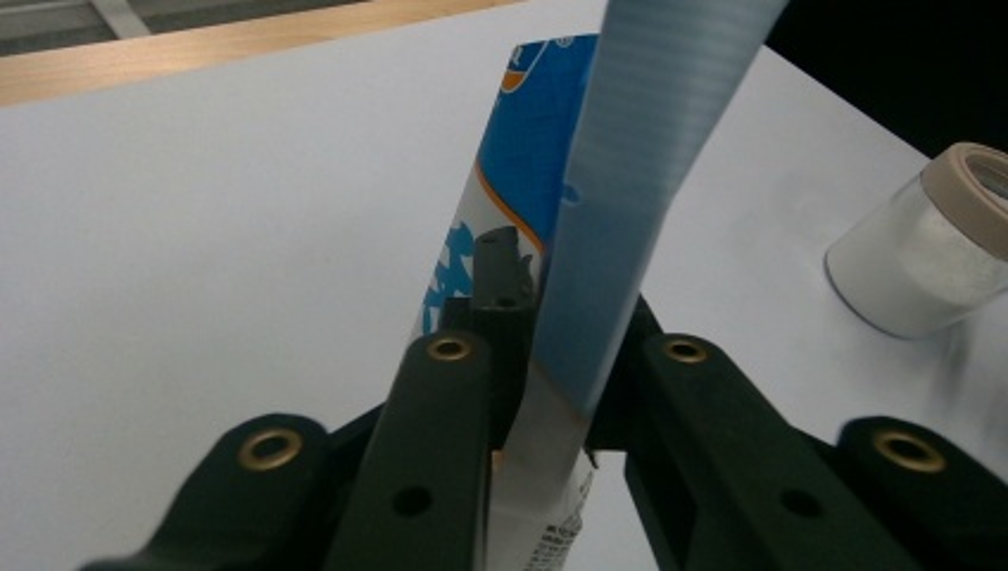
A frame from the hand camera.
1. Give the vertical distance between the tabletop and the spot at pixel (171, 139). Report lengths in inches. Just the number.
0.0
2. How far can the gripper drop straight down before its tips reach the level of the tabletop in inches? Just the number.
4.9
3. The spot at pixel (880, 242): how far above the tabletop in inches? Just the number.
1.6
